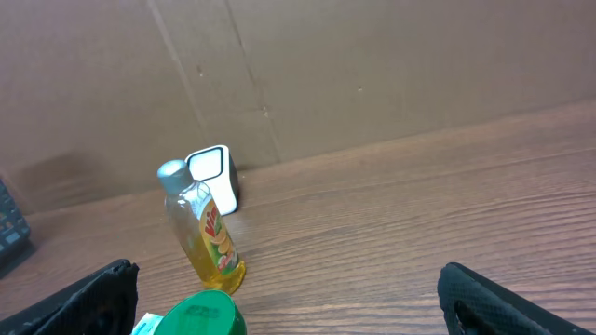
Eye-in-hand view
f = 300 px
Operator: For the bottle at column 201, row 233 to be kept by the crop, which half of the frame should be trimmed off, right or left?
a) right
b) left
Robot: a
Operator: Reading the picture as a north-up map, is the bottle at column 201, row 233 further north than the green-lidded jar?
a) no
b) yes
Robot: b
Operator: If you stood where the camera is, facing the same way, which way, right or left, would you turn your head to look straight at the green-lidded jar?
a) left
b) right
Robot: a
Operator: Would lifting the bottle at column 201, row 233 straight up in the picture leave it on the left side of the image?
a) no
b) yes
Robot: b
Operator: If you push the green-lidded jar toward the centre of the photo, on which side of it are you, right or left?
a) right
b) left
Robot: b
